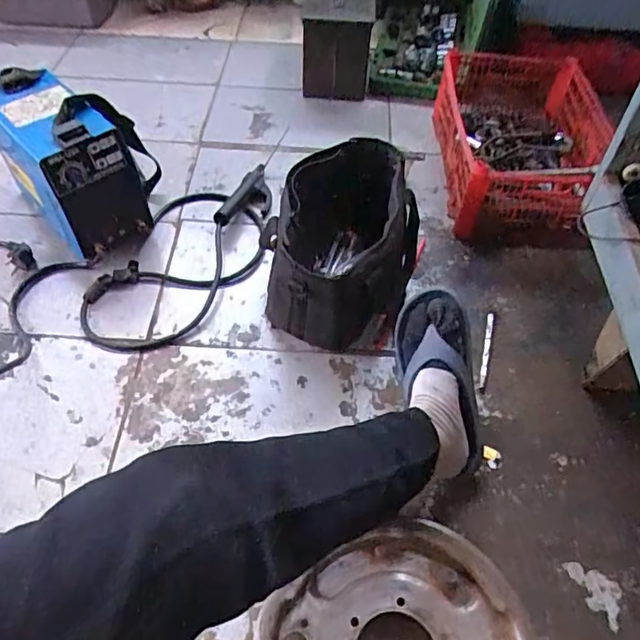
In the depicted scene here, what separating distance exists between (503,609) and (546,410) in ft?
0.969

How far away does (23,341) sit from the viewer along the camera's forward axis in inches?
34.00

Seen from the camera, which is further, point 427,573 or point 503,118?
point 503,118

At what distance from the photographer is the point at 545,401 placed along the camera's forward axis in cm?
83.0

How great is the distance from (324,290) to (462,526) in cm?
36.1

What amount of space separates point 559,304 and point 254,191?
59.3 cm

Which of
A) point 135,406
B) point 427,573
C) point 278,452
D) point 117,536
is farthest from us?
point 135,406

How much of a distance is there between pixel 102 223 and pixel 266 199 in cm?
33.3

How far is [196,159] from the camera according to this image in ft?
3.763

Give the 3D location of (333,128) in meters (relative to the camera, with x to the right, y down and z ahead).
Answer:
(0.031, -0.436, 1.282)

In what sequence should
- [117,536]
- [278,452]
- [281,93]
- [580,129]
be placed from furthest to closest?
[281,93] > [580,129] > [278,452] > [117,536]

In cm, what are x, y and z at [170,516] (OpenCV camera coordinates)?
(-10.0, 13.1, 37.6)

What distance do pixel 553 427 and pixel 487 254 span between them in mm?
332

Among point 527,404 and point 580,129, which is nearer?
point 527,404

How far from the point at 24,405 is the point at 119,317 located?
18.5 cm

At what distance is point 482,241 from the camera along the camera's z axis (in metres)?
1.012

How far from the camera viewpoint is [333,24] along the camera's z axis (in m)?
1.205

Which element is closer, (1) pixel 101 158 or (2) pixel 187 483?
(2) pixel 187 483

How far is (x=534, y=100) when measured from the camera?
116.3 cm

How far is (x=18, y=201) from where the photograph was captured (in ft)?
3.299

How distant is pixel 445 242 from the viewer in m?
1.053

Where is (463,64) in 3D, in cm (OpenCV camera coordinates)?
(28.4, -50.7, 111.9)

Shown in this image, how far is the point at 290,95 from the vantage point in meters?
1.226
